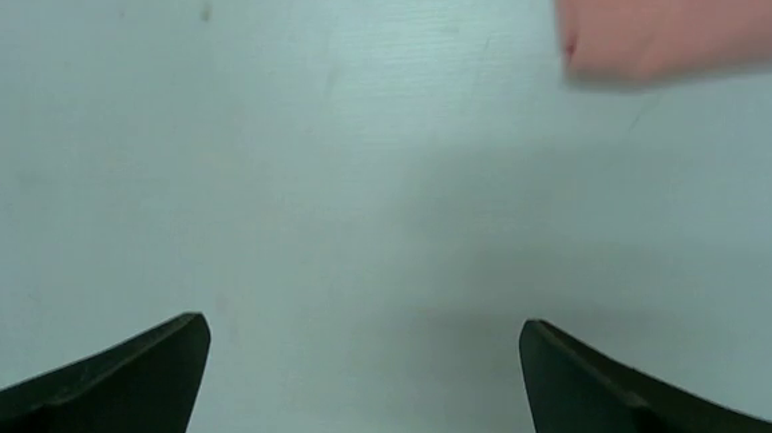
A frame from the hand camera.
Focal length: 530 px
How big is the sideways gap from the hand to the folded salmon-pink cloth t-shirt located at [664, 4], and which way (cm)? 14.3 cm to the right, approximately.
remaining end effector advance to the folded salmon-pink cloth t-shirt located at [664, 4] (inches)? That'd be 7.2 in.
